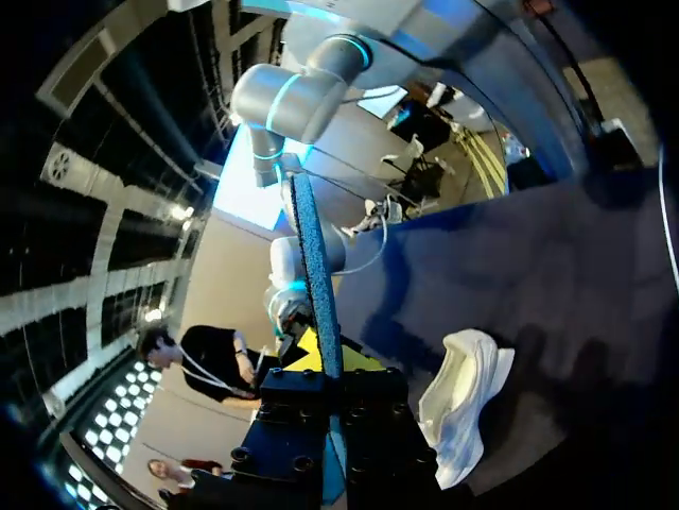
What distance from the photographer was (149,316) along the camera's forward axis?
15.999 feet

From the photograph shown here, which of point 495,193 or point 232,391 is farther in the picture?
point 495,193

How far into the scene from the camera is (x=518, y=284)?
0.285 meters

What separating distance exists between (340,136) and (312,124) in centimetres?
213.9

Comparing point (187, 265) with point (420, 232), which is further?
point (187, 265)

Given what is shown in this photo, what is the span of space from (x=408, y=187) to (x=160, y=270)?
650.0 centimetres

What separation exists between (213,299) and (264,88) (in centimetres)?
240.4

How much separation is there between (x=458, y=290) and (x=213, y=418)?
101.99 inches

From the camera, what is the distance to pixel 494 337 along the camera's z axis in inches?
11.47

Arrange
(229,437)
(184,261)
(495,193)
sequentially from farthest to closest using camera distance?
(184,261), (229,437), (495,193)

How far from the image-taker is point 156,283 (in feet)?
15.946

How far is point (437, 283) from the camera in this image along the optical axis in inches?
19.13

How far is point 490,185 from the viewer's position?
1.280 metres

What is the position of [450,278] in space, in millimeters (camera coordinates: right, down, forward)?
(249, 41, 451)

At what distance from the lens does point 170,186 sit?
4108 mm

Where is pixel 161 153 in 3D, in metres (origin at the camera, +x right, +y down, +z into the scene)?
(-3.729, -2.260, 3.263)

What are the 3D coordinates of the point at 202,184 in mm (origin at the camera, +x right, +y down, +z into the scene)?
(-3871, -2165, 5318)

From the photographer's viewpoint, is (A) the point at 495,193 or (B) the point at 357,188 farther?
(B) the point at 357,188

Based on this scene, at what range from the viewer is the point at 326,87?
29.6 cm

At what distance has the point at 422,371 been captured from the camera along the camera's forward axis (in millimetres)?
408

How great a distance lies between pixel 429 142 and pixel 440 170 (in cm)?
50.7

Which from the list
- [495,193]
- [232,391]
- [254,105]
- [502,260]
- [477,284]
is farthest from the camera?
[495,193]

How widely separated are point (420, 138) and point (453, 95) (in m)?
0.945
